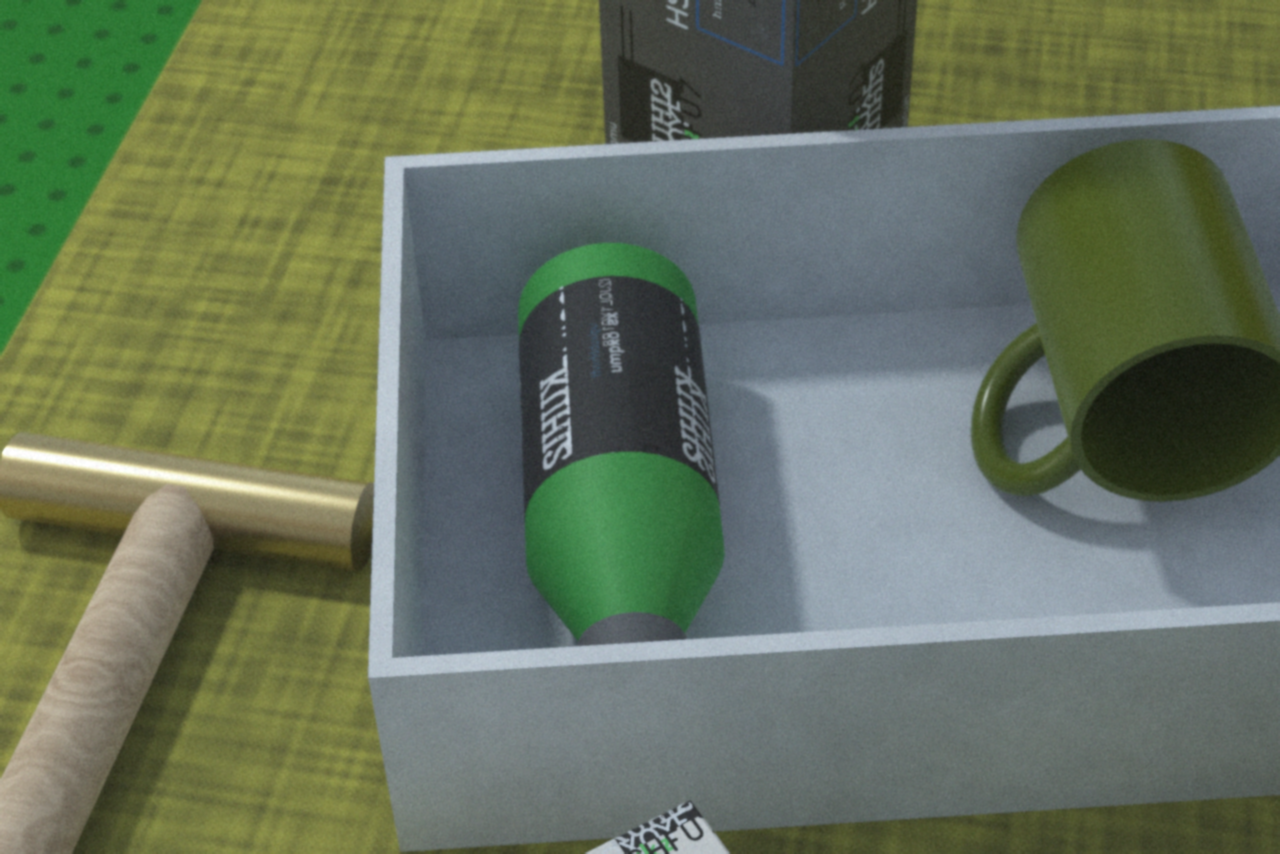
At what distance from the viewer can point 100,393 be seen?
27.94 inches

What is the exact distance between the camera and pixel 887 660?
539 millimetres

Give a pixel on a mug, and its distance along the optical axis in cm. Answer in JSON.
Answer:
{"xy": [1124, 299], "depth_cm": 60.8}

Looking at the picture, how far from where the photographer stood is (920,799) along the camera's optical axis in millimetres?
583

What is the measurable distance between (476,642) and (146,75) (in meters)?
1.75

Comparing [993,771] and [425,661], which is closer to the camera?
[425,661]

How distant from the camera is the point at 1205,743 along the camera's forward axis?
57.2 centimetres

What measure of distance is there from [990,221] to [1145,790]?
0.648 ft

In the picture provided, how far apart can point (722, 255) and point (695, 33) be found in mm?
70

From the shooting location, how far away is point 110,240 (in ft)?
2.50

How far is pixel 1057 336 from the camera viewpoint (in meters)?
0.63

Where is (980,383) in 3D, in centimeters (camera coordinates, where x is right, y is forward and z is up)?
(10.8, 69.9, 1.4)

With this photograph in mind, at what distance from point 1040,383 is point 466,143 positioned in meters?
0.23

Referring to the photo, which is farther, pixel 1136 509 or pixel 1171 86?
pixel 1171 86

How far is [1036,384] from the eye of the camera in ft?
2.29

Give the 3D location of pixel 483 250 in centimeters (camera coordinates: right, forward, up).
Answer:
(-4.9, 69.3, 5.6)

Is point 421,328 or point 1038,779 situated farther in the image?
point 421,328

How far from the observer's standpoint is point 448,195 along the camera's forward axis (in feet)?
2.22
